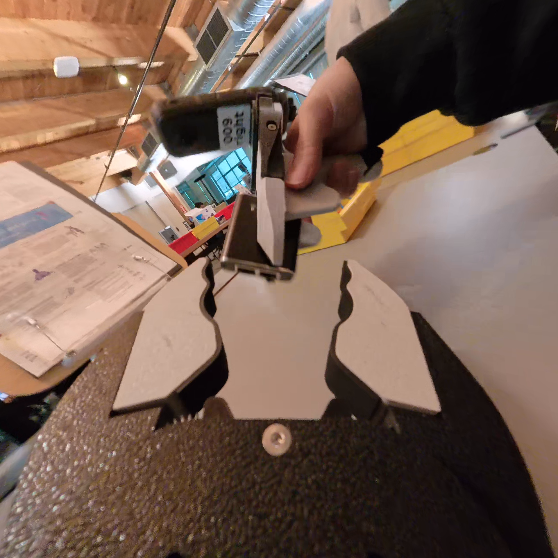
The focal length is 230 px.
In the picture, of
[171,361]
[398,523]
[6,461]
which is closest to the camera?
[398,523]

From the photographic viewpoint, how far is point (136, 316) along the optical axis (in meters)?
0.085

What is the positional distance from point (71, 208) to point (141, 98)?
215.15 inches

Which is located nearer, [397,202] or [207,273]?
[207,273]

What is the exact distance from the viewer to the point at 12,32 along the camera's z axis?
234.4 cm

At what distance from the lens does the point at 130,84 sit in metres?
3.958

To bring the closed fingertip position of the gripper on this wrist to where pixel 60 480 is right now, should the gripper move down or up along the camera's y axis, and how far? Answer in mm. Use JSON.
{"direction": "down", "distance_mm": 51}

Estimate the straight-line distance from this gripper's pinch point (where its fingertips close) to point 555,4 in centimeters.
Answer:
23.5

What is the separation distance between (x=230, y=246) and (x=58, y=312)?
0.393m

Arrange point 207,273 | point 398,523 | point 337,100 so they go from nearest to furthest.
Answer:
1. point 398,523
2. point 207,273
3. point 337,100

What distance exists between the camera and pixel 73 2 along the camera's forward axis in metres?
2.538

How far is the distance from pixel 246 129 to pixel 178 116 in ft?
0.207

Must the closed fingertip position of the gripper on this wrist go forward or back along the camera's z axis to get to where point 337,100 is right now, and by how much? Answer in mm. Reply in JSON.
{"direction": "forward", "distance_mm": 48}

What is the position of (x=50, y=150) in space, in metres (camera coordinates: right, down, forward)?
(-4.219, -2.371, 4.315)

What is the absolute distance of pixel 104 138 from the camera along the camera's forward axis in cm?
488.2

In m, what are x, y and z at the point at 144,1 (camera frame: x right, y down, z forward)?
(-1.713, -3.524, 2.971)

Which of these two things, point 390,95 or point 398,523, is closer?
point 398,523

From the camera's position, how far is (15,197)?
466 millimetres

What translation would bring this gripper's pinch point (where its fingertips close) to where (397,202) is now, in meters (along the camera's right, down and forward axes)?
(0.229, -0.138, 0.309)

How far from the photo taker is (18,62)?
2.368 meters

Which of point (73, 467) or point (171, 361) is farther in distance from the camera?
point (171, 361)

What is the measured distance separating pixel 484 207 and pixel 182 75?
5.937 m

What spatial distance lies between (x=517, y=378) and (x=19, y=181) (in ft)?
2.681

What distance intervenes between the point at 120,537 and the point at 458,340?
0.202m

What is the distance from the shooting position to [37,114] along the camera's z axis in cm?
334.5

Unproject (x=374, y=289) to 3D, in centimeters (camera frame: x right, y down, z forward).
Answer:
(4.0, 0.4, 9.9)

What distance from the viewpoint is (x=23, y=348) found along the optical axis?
339 mm
